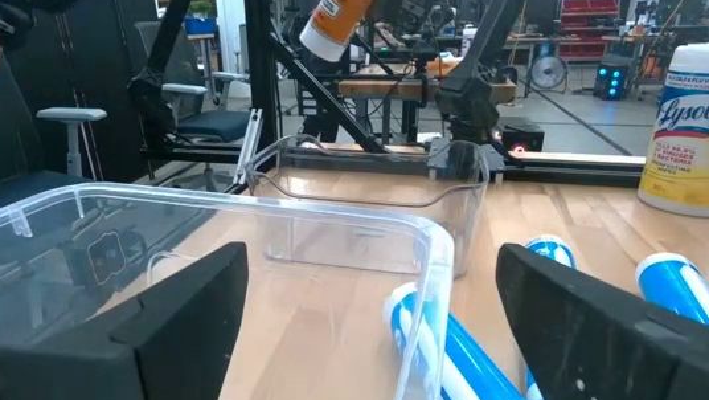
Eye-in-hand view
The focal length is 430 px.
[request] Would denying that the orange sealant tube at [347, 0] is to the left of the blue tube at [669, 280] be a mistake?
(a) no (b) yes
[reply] b
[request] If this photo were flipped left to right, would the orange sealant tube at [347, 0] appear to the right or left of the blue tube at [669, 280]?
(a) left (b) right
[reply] b
